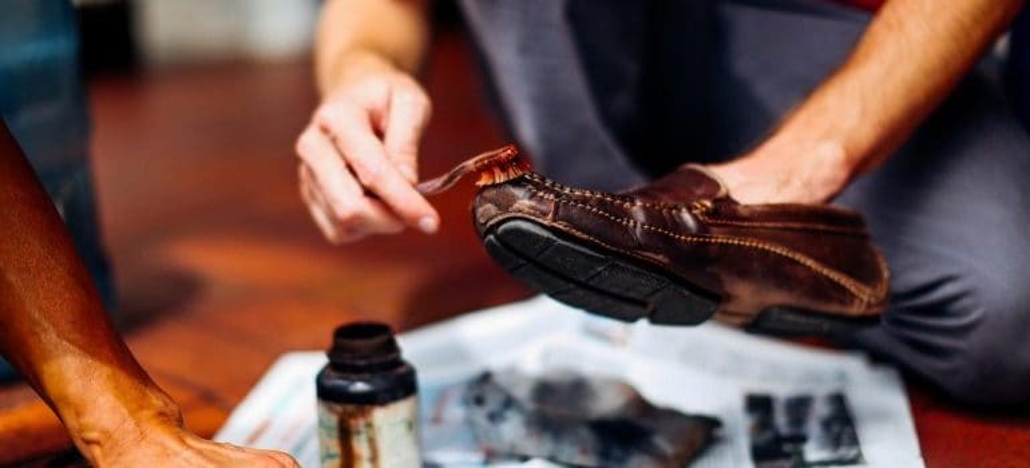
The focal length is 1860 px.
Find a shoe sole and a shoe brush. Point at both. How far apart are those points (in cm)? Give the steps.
Shoe sole: pixel (628, 282), depth ≈ 119.5 cm
Shoe brush: pixel (483, 167), depth ≈ 116.7 cm
Gap across the image ≈ 11.7 cm
Depth gap = 119.5 − 116.7 = 2.8 cm
Straight-line distance = √(gap across the image² + depth gap²) = √(11.7² + 2.8²) = 12.0 cm
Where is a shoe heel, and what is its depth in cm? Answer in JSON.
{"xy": [807, 322], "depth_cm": 129.3}
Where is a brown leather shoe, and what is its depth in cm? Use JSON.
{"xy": [685, 253], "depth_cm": 121.2}
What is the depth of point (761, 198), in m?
1.277
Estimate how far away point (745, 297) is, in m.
1.254
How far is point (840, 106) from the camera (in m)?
1.317
